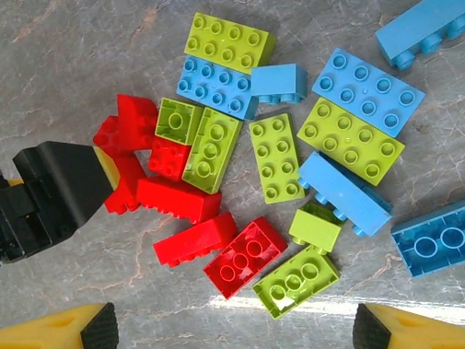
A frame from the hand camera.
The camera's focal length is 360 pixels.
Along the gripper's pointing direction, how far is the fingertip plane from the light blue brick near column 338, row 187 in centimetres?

Approx. 13.9 cm.

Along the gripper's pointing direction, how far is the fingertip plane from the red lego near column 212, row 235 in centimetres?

Approx. 16.2 cm.

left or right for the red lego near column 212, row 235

Left.

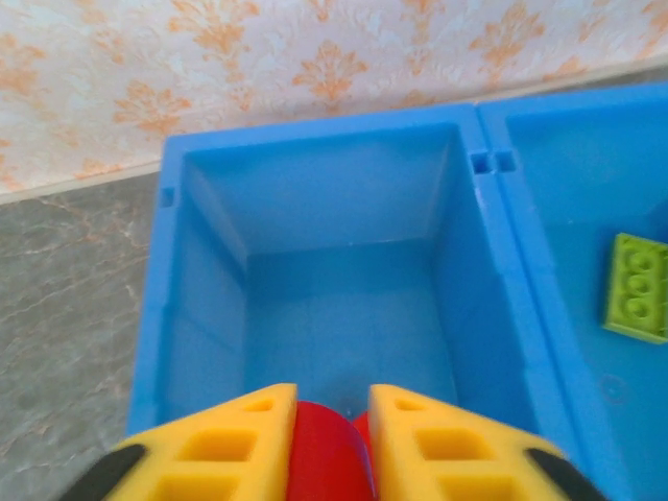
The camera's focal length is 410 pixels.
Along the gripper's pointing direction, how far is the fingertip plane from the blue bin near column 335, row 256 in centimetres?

Approx. 18.7 cm.

